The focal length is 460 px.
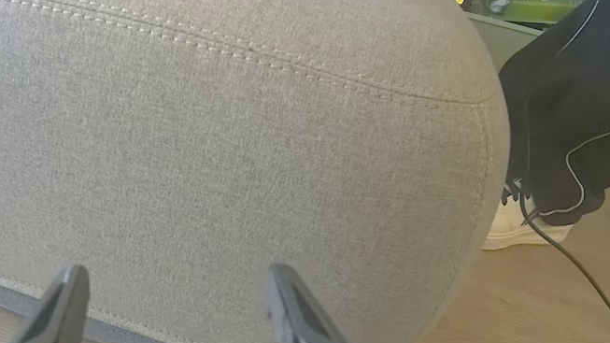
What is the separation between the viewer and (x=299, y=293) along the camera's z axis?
0.09m

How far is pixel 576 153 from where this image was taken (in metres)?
0.78

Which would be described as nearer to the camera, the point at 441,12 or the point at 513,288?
the point at 441,12

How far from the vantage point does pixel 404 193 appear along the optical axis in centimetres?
26.9

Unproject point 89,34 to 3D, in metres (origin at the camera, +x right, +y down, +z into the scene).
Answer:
(-0.119, -0.078, 0.246)

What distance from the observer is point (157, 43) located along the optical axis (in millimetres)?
248

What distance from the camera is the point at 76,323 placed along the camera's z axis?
8.0cm

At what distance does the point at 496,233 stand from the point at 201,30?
27.54 inches

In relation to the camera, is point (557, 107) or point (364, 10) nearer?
point (364, 10)

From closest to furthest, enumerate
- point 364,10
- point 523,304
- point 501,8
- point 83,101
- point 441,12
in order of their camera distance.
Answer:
point 83,101 → point 364,10 → point 441,12 → point 523,304 → point 501,8

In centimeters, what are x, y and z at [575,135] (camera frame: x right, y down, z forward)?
(38.0, -4.7, 76.7)

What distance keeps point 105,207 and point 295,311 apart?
227 mm

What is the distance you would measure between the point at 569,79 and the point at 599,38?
63mm

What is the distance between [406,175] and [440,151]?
0.02m

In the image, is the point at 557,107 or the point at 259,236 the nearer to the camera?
the point at 259,236

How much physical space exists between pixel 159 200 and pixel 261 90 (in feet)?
0.29

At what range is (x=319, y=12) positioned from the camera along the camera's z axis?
0.916 ft

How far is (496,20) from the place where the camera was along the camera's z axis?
5.333 ft

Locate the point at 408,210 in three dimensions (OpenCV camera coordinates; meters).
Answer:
(0.055, 0.022, 0.272)

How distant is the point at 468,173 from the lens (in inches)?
11.07

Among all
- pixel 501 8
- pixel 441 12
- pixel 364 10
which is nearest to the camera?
pixel 364 10

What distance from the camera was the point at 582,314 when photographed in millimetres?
759

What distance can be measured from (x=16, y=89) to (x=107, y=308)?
6.91 inches
